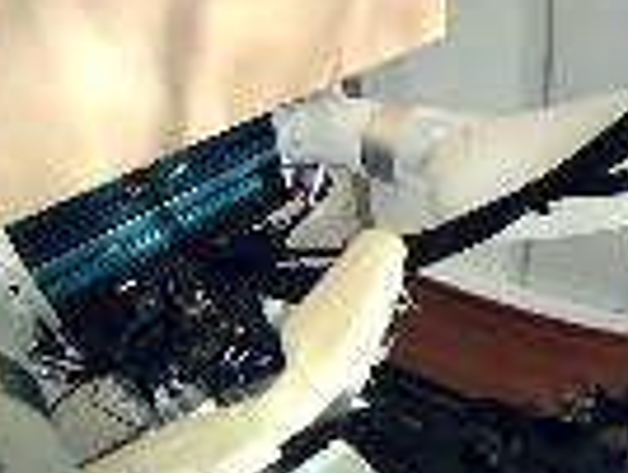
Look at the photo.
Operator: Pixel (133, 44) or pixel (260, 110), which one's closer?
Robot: pixel (133, 44)
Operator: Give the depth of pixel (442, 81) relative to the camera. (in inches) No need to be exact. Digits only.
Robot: 46
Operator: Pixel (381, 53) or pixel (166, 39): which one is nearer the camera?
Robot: pixel (166, 39)
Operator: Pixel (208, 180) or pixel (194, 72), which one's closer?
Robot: pixel (194, 72)
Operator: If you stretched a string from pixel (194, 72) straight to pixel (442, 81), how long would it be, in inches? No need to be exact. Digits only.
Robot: 45
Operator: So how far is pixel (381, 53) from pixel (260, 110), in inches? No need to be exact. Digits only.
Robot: 9
